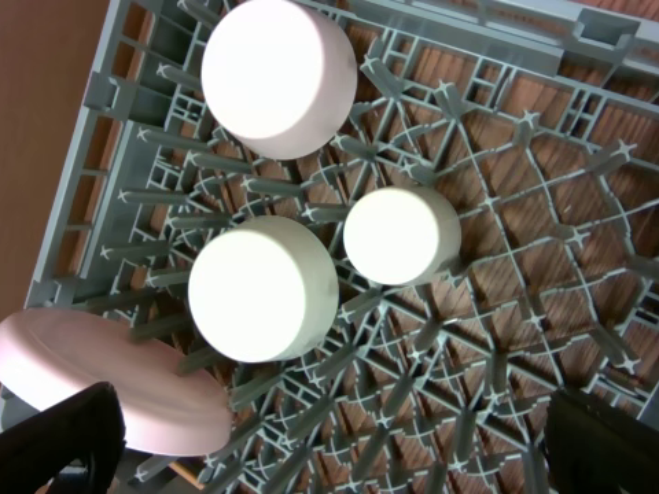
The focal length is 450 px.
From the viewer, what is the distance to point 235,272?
12.81 inches

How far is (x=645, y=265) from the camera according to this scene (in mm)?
290

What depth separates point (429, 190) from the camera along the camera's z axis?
32.4 centimetres

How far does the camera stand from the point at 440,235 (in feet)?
0.855

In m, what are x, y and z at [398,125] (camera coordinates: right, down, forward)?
(0.056, -0.099, 0.362)

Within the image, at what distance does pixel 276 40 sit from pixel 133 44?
13.9 centimetres

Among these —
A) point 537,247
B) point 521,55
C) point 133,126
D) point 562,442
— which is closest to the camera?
point 562,442

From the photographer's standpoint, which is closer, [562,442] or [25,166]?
[562,442]

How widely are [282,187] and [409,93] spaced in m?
0.128

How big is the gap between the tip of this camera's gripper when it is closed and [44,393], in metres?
0.233

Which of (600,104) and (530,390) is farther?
(530,390)

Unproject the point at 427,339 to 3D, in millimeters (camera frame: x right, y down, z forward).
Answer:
(76, 71, 343)

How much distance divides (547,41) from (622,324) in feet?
0.650

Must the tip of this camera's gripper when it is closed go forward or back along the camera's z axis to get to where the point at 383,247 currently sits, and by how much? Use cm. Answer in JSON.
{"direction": "forward", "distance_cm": 17.0}

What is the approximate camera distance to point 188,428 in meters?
0.282

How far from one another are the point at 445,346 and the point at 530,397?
0.238 ft

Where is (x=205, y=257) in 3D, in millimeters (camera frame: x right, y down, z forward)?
(-92, 8, 333)

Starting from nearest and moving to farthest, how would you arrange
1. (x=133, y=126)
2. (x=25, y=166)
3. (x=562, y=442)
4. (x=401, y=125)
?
(x=562, y=442), (x=401, y=125), (x=133, y=126), (x=25, y=166)

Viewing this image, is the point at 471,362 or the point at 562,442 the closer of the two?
the point at 562,442

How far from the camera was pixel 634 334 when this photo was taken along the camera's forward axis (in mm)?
310

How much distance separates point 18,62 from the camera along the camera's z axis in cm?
38.6

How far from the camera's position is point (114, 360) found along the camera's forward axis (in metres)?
0.306

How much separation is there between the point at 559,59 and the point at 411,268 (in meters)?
0.169

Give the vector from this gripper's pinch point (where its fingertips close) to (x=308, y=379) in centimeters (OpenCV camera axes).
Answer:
(-2.0, 8.6, 31.1)

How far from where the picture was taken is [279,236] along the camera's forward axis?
0.324m

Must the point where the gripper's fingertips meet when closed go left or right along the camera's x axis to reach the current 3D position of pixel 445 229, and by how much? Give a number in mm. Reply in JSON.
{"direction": "right", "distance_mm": 72}

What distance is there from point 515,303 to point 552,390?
6.9cm
